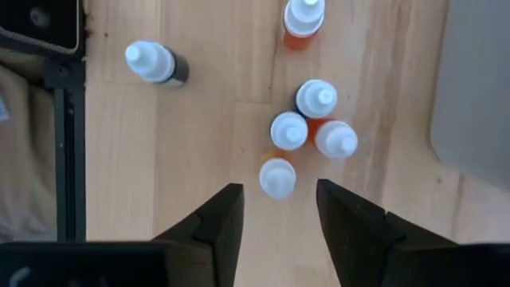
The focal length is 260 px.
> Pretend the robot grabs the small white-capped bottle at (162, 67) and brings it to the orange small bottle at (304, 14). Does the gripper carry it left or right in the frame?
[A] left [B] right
B
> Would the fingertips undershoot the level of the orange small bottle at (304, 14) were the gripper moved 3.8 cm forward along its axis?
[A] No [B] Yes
A
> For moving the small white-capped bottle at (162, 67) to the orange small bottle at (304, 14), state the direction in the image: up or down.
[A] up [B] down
A
